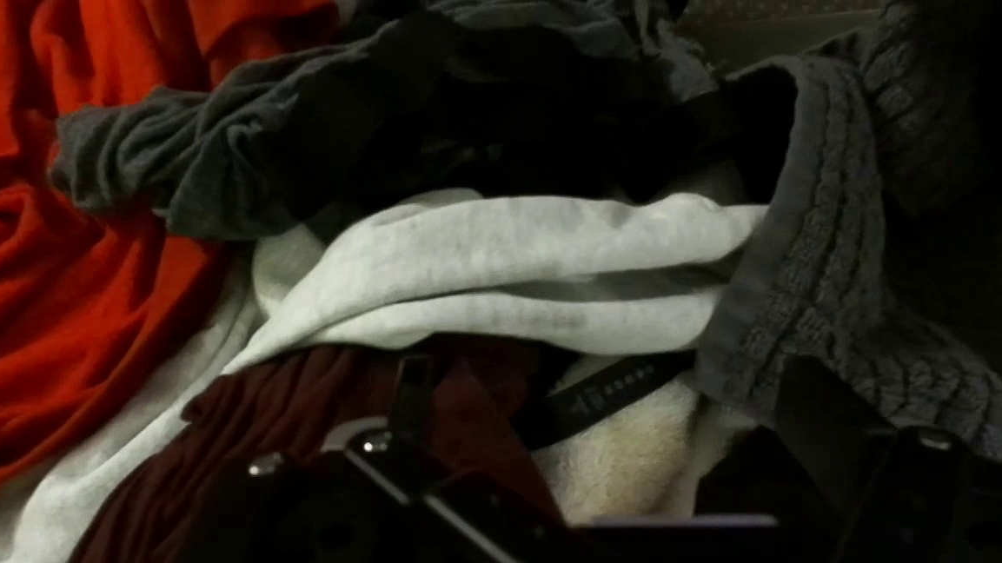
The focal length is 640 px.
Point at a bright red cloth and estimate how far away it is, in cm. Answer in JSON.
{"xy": [57, 304], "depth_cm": 32.1}
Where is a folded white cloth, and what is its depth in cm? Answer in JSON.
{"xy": [535, 243], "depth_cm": 21.3}
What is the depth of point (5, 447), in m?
0.277
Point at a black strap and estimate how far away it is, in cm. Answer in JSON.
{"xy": [599, 400], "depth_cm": 23.0}
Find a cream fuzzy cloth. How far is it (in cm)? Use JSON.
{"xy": [622, 460], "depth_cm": 22.4}
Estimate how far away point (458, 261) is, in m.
0.207
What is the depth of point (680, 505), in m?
0.231
